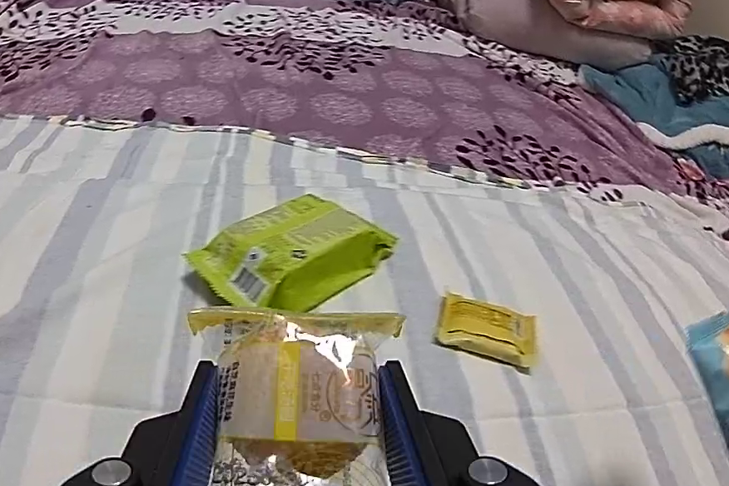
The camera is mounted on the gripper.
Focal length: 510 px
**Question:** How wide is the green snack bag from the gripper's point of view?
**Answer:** 8.0 centimetres

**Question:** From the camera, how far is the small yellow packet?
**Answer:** 33.5 centimetres

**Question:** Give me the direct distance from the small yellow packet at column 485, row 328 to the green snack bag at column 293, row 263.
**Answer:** 14.1 centimetres

